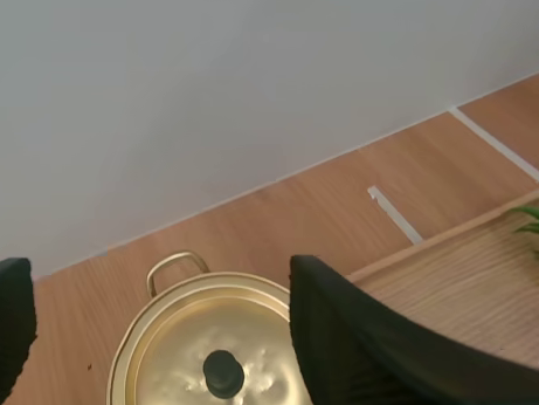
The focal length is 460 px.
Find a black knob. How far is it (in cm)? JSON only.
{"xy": [222, 372], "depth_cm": 30.5}
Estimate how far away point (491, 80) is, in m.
0.572
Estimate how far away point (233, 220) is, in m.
0.510
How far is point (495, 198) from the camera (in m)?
0.483
